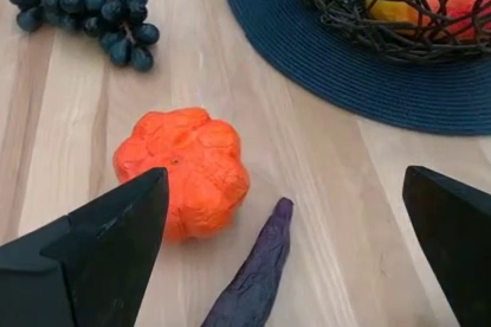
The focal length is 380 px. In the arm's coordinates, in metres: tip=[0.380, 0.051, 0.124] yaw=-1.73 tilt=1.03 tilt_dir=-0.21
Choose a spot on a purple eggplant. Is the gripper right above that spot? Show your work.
Purple eggplant: pixel (253, 274)
Going straight down, the gripper lands at: (250, 285)
Error right in the image ≈ 0.002 m
Error up in the image ≈ 0.006 m
Image right, in the arm's axes = (cos(yaw), sin(yaw)) = (cos(-1.73), sin(-1.73)) = (-0.159, -0.987)
Image up, in the arm's axes = (-sin(yaw), cos(yaw)) = (0.987, -0.159)
Move = error right × image right + error up × image up = 0.002 × (-0.159, -0.987) + 0.006 × (0.987, -0.159) = (0.006, -0.003) m
New position = tip + move = (0.380, 0.051) + (0.006, -0.003) = (0.386, 0.048) m
Distance to move = √(0.006² + (-0.003)²) = 0.007 m
Lined up (within 0.02 m)? 0.007 < 0.02, so yes
